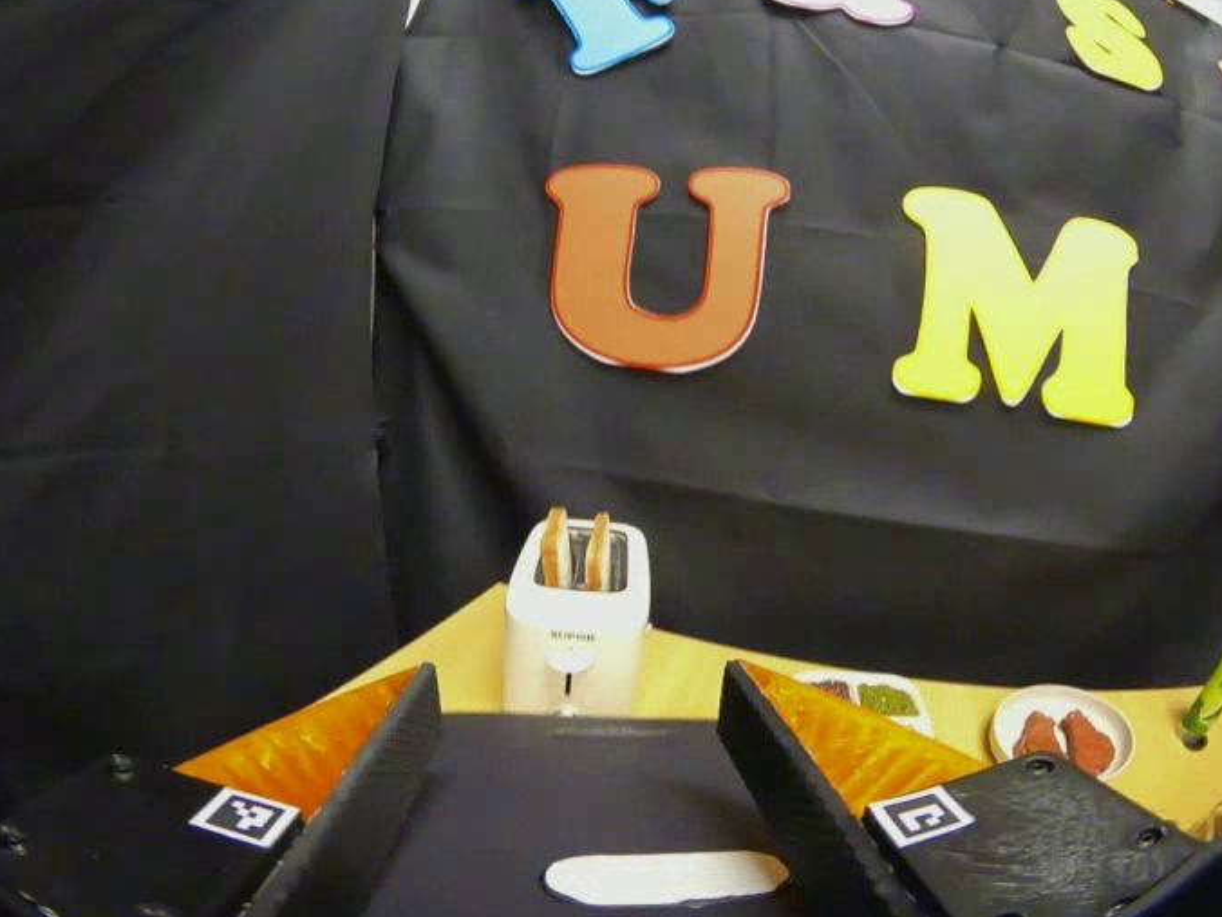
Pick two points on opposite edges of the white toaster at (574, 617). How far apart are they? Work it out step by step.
Actual size ≈ 10.7 cm
Edges: (506, 616), (649, 619)
Apparent size = √((649 − 506)² + (619 − 616)²) = 143 px
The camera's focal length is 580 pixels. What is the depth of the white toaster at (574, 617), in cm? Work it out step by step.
Depth = focal length × actual size / apparent size = 580 × 10.7 / 143 = 43.4 cm
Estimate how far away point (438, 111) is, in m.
0.679
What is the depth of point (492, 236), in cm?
70.2
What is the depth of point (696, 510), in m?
0.658
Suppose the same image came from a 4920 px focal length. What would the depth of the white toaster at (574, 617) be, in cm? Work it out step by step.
Depth = focal length × actual size / apparent size = 4920 × 10.7 / 143 = 368.1 cm
